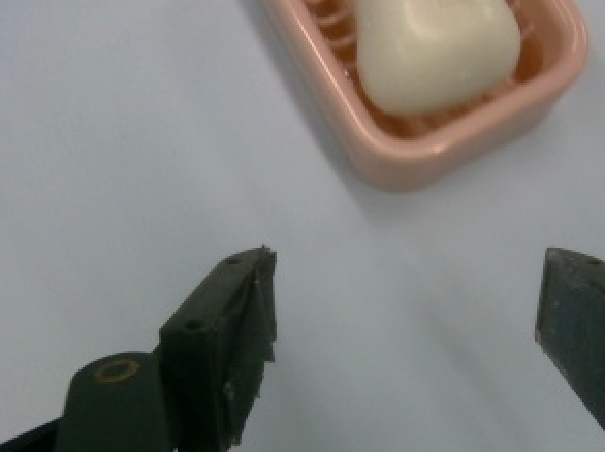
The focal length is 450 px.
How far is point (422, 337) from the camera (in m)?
0.169
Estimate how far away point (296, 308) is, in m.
0.170
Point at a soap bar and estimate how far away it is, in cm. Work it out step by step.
Pixel: (440, 46)
Endpoints: (358, 57), (517, 57)
Size in the image = 517 - 358 = 159 px
Real size ≈ 5.3 cm
Depth = focal length × real size / size in the image = 450 × 5.3 / 159 = 15.0 cm
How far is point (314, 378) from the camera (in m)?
0.168
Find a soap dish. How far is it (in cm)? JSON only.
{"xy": [403, 149], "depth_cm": 14.5}
